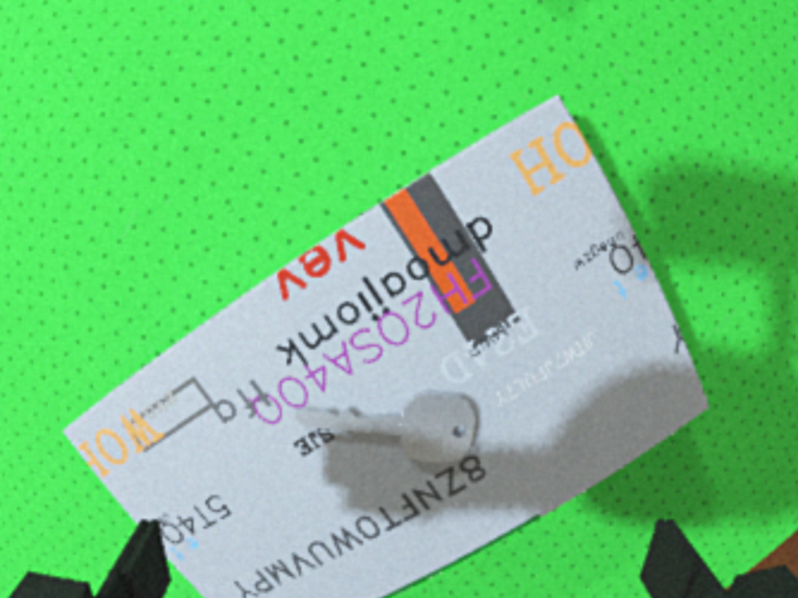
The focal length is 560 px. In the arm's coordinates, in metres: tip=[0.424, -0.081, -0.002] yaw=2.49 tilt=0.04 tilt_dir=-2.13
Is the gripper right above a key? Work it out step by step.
Key: at (412, 426)
Going straight down, the gripper lands at: (402, 447)
Gap right in the picture ≈ 0.003 m
Gap up in the picture ≈ 0.008 m
Picture right, in the arm's axes = (cos(yaw), sin(yaw)) = (cos(2.49), sin(2.49)) = (-0.795, 0.606)
Picture up, in the arm's axes = (-sin(yaw), cos(yaw)) = (-0.606, -0.795)
Move = gap right * picture right + gap up * picture up = 0.003 * (-0.795, 0.606) + 0.008 * (-0.606, -0.795) = (-0.007, -0.005) m
Goal = tip + move = (0.424, -0.081) + (-0.007, -0.005) = (0.417, -0.086) m
Length of the move = sqrt((-0.007)^2 + (-0.005)^2) = 0.009 m
Lined up (within 0.02 m)? 0.009 < 0.02, so yes
